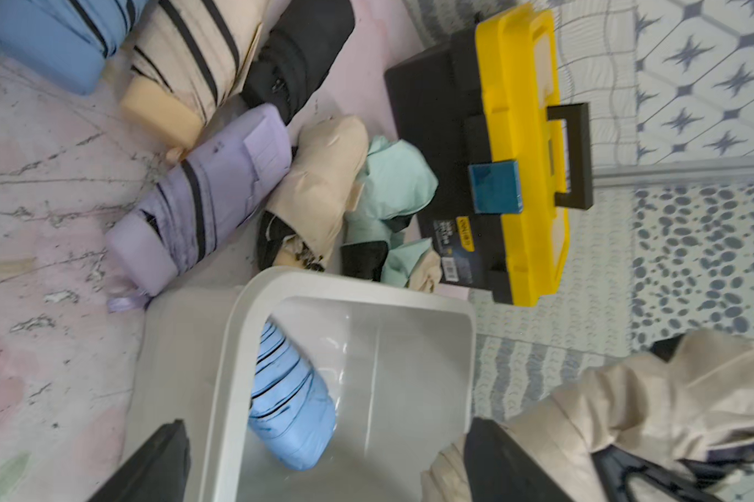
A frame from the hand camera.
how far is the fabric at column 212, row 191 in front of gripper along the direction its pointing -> 7.4 in.
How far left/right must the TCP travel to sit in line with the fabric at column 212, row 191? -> Left: 3.3 in.
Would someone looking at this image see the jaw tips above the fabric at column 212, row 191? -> No.
